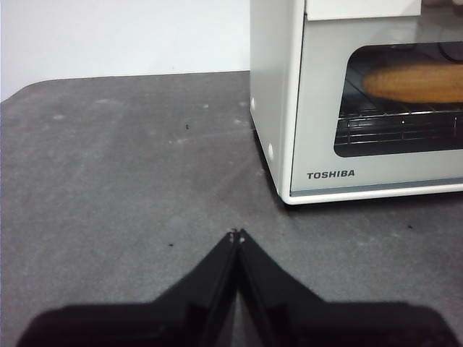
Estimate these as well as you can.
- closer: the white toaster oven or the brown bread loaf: the brown bread loaf
